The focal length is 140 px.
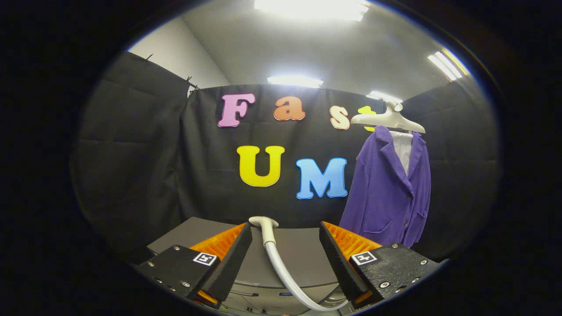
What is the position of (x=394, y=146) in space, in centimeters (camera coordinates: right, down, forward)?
(37.7, -6.8, 38.8)

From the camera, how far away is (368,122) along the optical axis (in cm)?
42.4

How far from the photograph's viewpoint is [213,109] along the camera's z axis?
88.6 centimetres

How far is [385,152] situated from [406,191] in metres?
0.181

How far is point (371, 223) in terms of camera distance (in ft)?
1.195

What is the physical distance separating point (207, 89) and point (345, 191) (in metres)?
1.396

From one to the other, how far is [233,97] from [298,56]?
1869 millimetres

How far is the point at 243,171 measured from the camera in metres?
0.899

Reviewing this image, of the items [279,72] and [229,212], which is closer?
[229,212]

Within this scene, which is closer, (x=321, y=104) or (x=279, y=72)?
(x=321, y=104)

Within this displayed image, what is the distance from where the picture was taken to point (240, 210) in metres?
0.874

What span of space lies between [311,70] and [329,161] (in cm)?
244.5

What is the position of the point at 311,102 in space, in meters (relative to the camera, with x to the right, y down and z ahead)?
(0.207, -0.542, 1.016)

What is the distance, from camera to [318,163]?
95.6cm

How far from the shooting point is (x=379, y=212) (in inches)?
14.39

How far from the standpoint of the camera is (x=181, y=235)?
0.320 meters

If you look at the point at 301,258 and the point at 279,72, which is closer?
the point at 301,258

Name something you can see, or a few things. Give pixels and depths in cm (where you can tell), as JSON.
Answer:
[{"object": "cream hanger", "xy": [388, 118]}, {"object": "grey table", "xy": [303, 250], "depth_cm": 34.0}, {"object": "purple jacket", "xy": [386, 193], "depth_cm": 36.8}]
